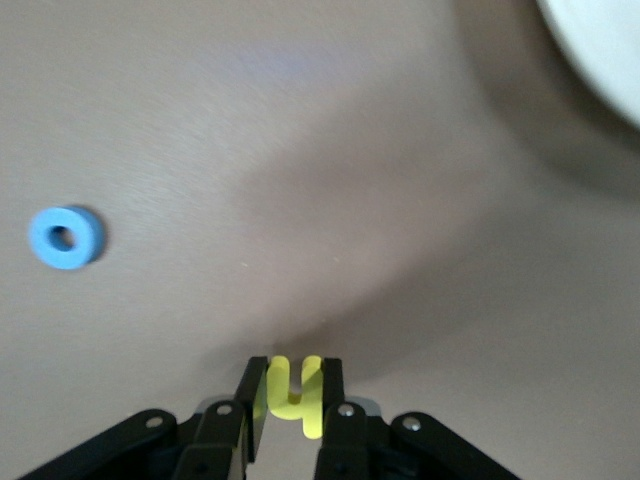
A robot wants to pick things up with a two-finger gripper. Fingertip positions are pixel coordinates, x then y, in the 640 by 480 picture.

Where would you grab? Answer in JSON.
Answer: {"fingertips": [[50, 180], [93, 289]]}

